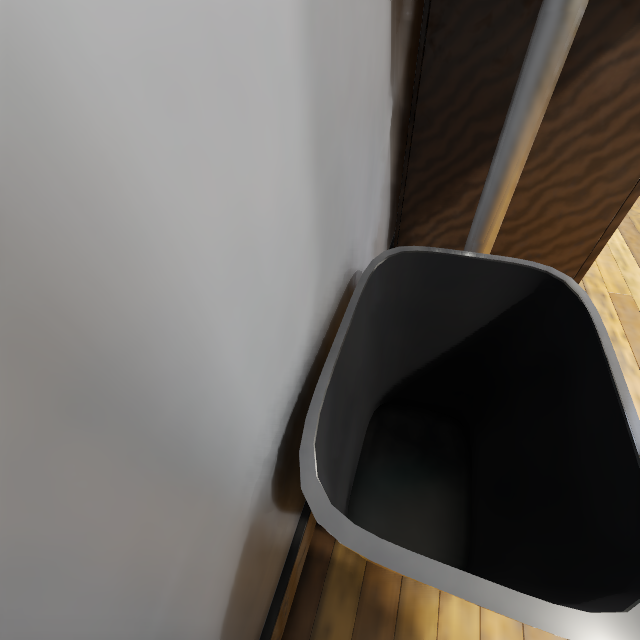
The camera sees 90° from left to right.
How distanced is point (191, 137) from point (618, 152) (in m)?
0.79

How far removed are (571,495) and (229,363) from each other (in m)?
0.36

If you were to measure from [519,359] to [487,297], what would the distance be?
4.24 inches

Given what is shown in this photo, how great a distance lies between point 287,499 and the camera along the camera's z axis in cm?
38.2

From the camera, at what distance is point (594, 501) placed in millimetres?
280

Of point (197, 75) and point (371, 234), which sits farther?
point (371, 234)

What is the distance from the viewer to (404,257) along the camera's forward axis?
462mm

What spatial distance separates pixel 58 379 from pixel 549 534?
439 mm

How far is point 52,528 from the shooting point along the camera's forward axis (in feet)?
0.34

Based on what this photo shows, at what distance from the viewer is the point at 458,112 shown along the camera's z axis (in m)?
0.62

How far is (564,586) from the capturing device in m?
0.27

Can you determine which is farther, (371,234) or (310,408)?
(371,234)

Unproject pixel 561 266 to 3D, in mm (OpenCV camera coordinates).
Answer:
(580, -128, 760)

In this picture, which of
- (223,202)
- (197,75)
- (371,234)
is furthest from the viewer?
(371,234)

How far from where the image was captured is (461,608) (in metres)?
0.46

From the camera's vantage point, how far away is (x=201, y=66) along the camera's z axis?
0.12 metres

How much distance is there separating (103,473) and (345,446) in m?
0.38

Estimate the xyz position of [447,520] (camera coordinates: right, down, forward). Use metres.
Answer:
(0.215, 0.339, 0.535)

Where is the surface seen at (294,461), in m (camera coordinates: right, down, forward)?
(-0.030, 0.169, 0.378)

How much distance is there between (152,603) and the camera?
0.16m

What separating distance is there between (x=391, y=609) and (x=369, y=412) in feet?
0.97

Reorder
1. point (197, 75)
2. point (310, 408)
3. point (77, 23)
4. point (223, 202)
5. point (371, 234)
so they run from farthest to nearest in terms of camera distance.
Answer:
point (371, 234)
point (310, 408)
point (223, 202)
point (197, 75)
point (77, 23)

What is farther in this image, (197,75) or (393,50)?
(393,50)
